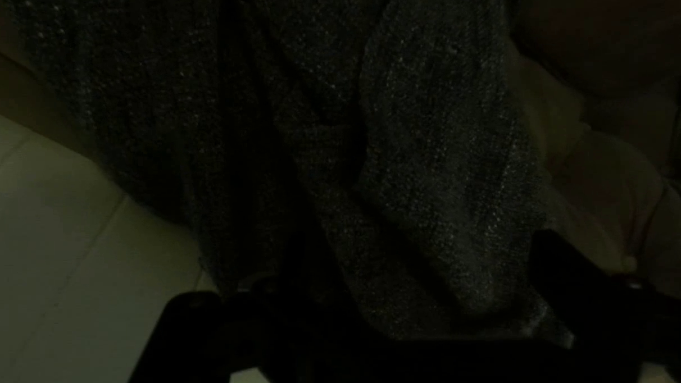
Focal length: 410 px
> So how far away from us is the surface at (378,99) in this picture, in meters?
I'd estimate 0.238 m.
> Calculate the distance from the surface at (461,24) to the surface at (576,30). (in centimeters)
Roughly 31.4 cm.
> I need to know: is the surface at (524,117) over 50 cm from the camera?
no
